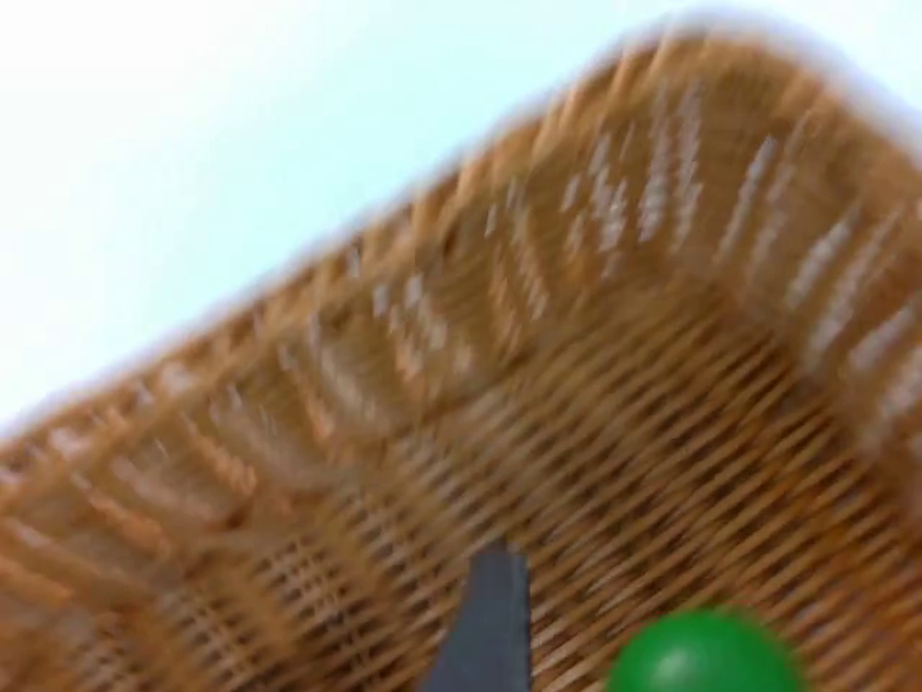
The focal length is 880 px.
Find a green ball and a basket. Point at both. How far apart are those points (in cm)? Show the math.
Green ball: pixel (699, 649), depth ≈ 20.5 cm
Basket: pixel (623, 353), depth ≈ 23.5 cm
Difference across the image ≈ 7.0 cm
Depth difference = 23.5 − 20.5 = 3.0 cm
Distance = √(difference across the image² + depth difference²) = √(7.0² + 3.0²) = 7.6 cm
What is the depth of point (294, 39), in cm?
27.5
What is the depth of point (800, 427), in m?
0.23
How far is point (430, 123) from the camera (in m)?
0.27
